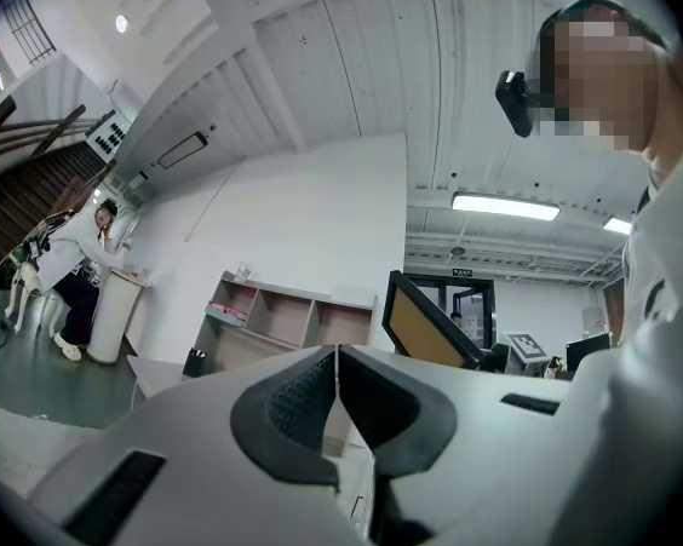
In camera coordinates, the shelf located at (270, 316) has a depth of 35.3 in.
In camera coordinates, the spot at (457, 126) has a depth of 44.7 in.
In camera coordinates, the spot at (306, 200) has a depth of 47.2 in.
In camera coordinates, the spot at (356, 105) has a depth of 46.1 in.
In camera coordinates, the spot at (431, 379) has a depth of 2.7 in.
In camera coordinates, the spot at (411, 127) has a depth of 49.5 in.
